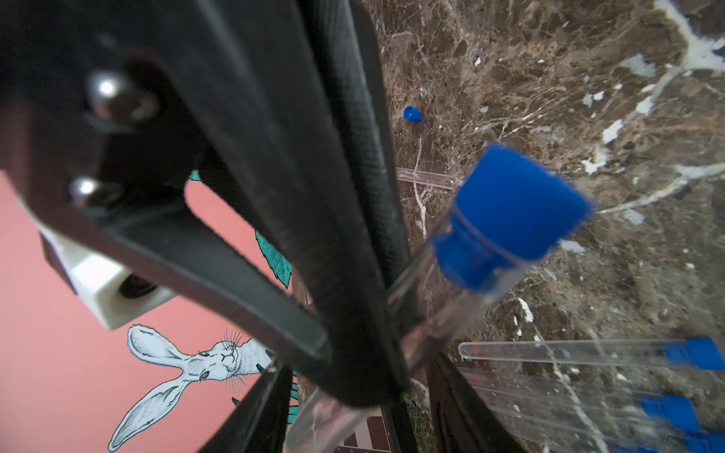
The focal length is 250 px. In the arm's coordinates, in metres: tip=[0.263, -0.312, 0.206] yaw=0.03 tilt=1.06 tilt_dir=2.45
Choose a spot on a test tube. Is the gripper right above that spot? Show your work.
Test tube: pixel (572, 354)
Spot straight below the gripper: (543, 305)
Offset right in the picture ≈ 0.016 m
Offset up in the picture ≈ -0.031 m
Picture right, in the arm's axes = (cos(yaw), sin(yaw)) = (cos(0.03), sin(0.03)) = (1.000, 0.030)
Picture up, in the arm's axes = (-sin(yaw), cos(yaw)) = (-0.030, 1.000)
Move = offset right × picture right + offset up × picture up = 0.016 × (1.000, 0.030) + (-0.031) × (-0.030, 1.000) = (0.017, -0.031) m
Goal = tip + move = (0.263, -0.312) + (0.017, -0.031) = (0.280, -0.343) m
Distance to move = √(0.017² + (-0.031)²) = 0.035 m
Lined up (within 0.02 m)? 0.035 ≥ 0.02, so no
